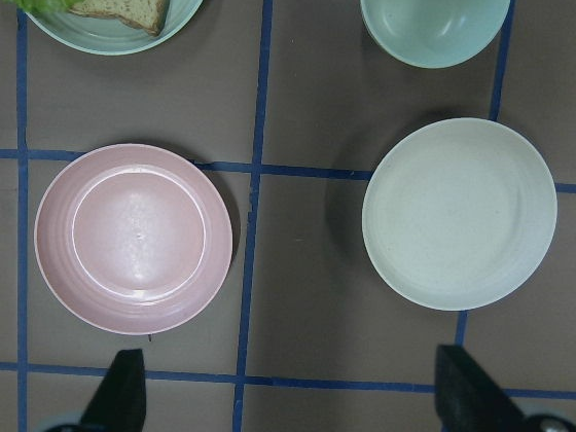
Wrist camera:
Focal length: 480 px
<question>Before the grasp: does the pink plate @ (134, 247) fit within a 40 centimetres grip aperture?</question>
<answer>Yes</answer>
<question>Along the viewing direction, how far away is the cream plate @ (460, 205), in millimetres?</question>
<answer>505 millimetres</answer>
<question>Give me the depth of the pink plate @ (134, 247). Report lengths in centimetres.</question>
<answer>51.3 centimetres</answer>
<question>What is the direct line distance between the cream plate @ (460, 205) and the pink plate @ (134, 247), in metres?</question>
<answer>0.350 metres</answer>
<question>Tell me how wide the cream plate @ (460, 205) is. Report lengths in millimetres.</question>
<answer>198 millimetres</answer>
